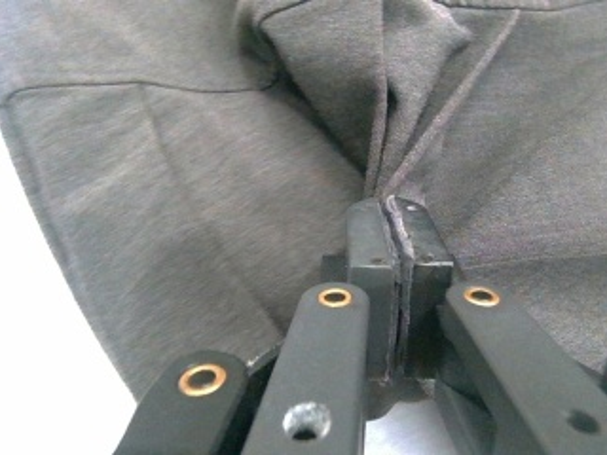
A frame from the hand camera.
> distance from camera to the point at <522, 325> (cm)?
Close to 6.4 centimetres.
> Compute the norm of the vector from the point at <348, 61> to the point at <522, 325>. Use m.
That's roughly 0.117 metres.
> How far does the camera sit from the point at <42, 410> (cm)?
13.0 centimetres, roughly.
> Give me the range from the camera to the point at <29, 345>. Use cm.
Depth: 13.5 centimetres.
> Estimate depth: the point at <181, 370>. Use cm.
6.3 centimetres or so.
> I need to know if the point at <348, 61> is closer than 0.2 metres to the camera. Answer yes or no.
Yes
